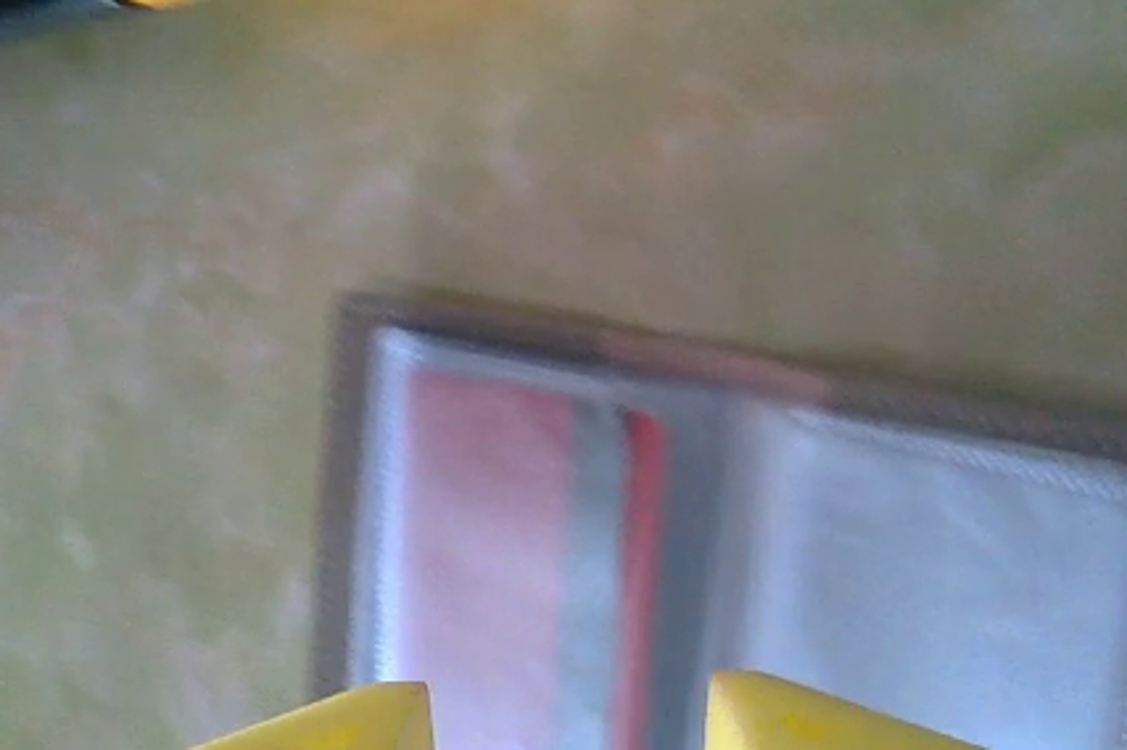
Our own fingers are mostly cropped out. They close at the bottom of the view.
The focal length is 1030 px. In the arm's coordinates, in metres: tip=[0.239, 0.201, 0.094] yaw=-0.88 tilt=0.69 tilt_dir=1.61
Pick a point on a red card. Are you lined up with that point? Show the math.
Red card: at (494, 563)
Spot straight below the gripper: (834, 547)
Offset right in the image ~ -0.062 m
Offset up in the image ~ -0.011 m
Image right, in the arm's axes = (cos(yaw), sin(yaw)) = (cos(-0.88), sin(-0.88)) = (0.637, -0.771)
Image up, in the arm's axes = (-sin(yaw), cos(yaw)) = (0.771, 0.637)
Move = offset right * image right + offset up * image up = -0.062 * (0.637, -0.771) + (-0.011) * (0.771, 0.637) = (-0.048, 0.041) m
Target = tip + move = (0.239, 0.201) + (-0.048, 0.041) = (0.191, 0.242) m
Length of the move = sqrt((-0.048)**2 + 0.041**2) = 0.063 m
Lined up (within 0.02 m)? 0.063 >= 0.02, so no
